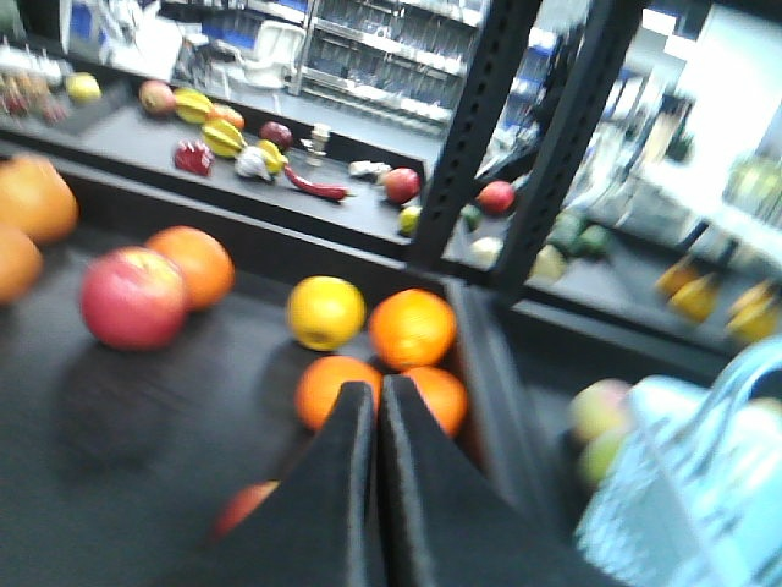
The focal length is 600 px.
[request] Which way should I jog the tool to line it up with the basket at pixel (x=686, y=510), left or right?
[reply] From what I can see, right.
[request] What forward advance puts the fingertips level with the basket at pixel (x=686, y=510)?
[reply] Around 19.1 cm forward.
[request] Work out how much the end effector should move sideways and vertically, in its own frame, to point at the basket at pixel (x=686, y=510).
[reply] The gripper should go 19.4 cm right and 20.6 cm down.
